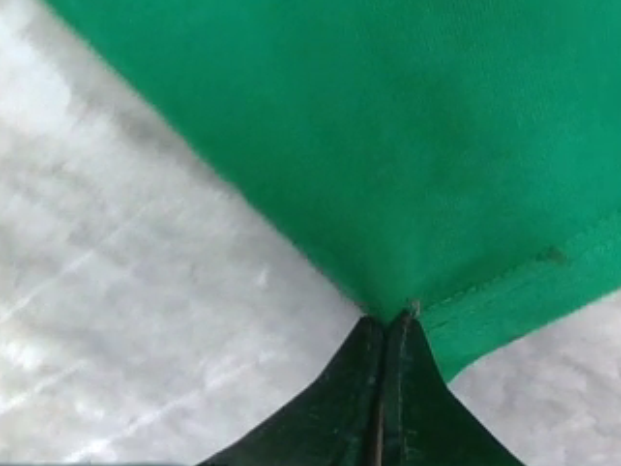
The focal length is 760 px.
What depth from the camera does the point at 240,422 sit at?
0.175 metres

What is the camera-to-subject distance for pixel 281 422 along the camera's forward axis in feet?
0.310

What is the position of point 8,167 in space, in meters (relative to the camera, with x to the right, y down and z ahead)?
(-0.045, -0.010, 0.121)

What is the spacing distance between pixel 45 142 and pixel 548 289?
0.330 feet

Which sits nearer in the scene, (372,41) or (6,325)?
(372,41)

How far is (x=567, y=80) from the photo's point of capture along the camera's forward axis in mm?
123

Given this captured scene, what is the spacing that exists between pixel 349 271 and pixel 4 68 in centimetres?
6.8

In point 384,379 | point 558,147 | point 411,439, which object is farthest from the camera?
point 558,147

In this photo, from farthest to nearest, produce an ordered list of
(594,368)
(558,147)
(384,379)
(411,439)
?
(594,368) → (558,147) → (384,379) → (411,439)

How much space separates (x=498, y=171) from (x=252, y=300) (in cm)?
5.3

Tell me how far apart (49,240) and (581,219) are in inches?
3.83

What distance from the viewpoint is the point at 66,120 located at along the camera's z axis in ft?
0.383

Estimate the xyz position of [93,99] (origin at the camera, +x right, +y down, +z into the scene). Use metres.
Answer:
(-0.031, -0.019, 0.115)

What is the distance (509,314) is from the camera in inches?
6.35

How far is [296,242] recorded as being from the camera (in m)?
0.140

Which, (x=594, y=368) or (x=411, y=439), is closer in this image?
(x=411, y=439)

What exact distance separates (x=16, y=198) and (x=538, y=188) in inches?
3.50

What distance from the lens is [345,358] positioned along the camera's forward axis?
12.0cm

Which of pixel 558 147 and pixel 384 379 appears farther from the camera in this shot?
pixel 558 147

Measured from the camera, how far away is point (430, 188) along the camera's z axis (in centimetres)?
13.5

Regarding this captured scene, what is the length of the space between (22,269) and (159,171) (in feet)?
0.103

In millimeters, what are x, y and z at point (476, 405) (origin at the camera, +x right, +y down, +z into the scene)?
(41, 43, 186)

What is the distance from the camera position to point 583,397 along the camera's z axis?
19.0 cm
